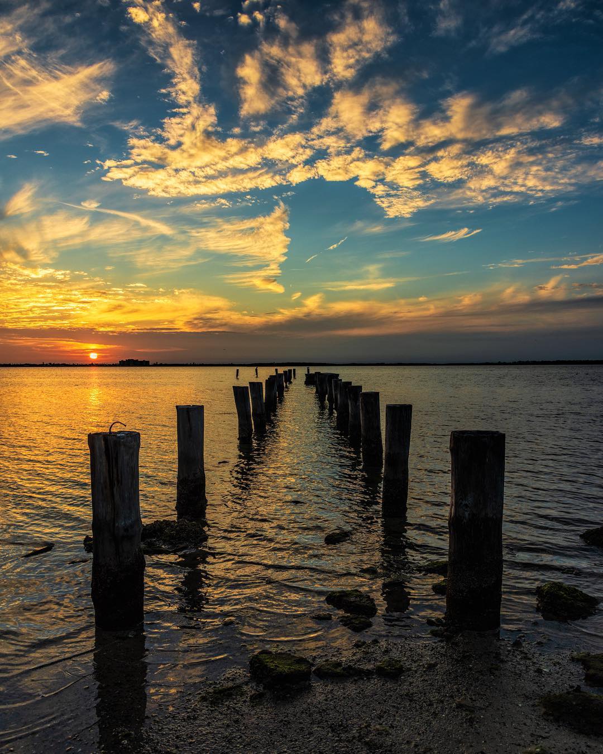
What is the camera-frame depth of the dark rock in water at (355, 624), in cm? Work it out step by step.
Edge pixels: (339, 620), (372, 625)
True span parallel to the image plane ≈ 33.5 cm
Span in the image = √((372 - 339)² + (625 - 620)²) = 33 px
Focal length ≈ 500 px
Depth = focal length · true span / span in the image = 500 · 33.5 / 33 = 507.6 cm
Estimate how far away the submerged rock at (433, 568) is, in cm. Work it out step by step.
Edge pixels: (421, 567), (447, 570)
True span parallel to the image plane ≈ 34.5 cm
Span in the image = √((447 - 421)² + (570 - 567)²) = 26 px
Depth = focal length · true span / span in the image = 500 · 34.5 / 26 = 663.5 cm
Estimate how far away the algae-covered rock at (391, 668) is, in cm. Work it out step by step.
Edge pixels: (374, 669), (404, 669)
True span parallel to the image plane ≈ 24.7 cm
Span in the image = 404 - 374 = 30 px
Depth = focal length · true span / span in the image = 500 · 24.7 / 30 = 411.7 cm
